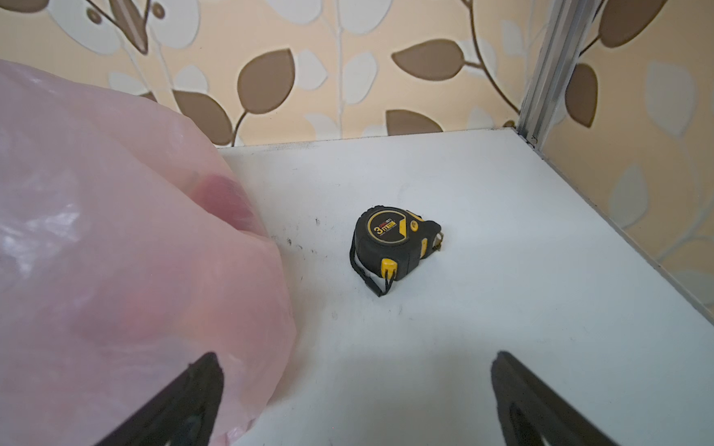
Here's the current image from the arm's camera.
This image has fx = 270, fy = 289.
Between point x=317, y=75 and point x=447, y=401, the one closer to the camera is point x=447, y=401.
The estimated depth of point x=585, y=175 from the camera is 38.1 cm.
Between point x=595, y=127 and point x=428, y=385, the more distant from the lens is point x=595, y=127.
